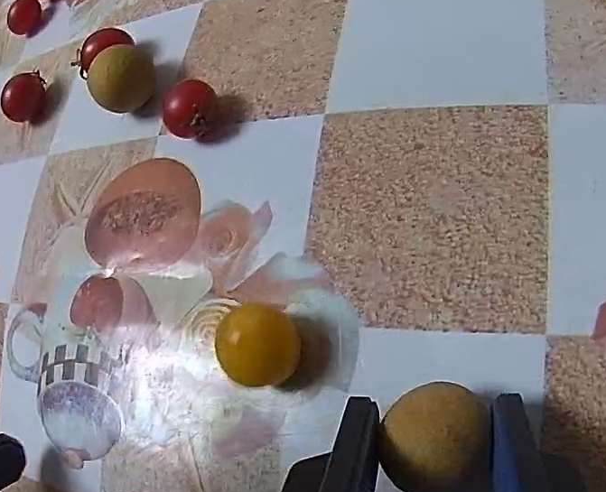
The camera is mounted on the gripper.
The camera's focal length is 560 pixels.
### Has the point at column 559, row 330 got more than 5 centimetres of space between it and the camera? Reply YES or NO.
YES.

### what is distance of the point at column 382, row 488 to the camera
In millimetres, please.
124 millimetres.

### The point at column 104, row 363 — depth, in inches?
6.8 inches.

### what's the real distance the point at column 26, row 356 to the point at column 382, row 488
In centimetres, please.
14.3 centimetres.

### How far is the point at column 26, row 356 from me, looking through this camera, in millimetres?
191 millimetres.

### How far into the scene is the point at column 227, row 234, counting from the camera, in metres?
0.166 metres.

